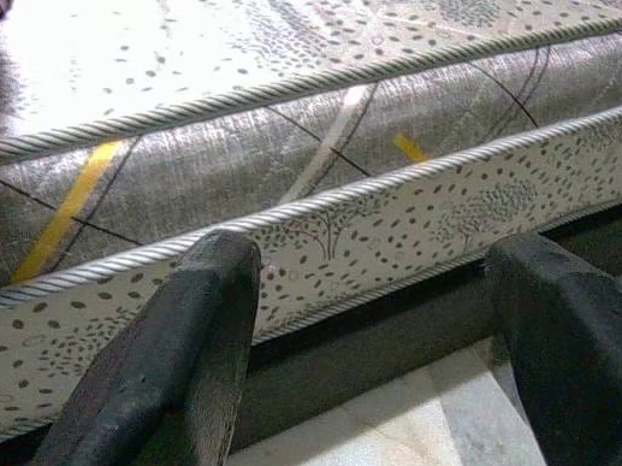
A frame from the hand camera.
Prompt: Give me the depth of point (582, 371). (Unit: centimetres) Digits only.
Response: 6.5

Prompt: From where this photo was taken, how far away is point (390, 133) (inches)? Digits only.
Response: 12.3

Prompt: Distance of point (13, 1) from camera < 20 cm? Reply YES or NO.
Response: NO.

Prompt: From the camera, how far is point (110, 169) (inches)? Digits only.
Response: 10.1

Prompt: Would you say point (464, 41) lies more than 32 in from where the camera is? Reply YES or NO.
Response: NO.

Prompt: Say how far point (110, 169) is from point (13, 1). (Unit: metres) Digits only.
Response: 0.193

